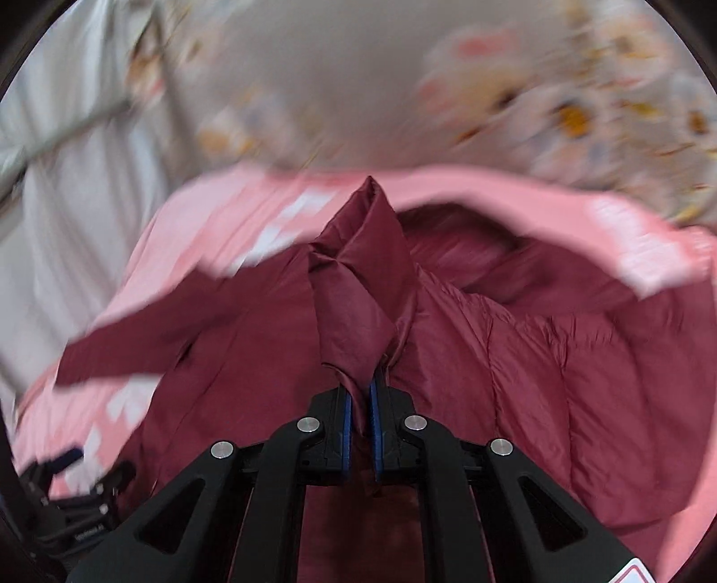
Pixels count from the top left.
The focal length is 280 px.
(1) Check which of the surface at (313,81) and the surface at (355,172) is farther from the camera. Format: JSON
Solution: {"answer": "surface at (355,172)"}
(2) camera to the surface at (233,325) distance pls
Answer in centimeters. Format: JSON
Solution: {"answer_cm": 29.9}
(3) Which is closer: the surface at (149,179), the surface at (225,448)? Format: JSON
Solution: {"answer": "surface at (225,448)"}
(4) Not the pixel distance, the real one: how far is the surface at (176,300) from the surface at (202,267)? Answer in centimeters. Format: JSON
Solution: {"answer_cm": 6.8}
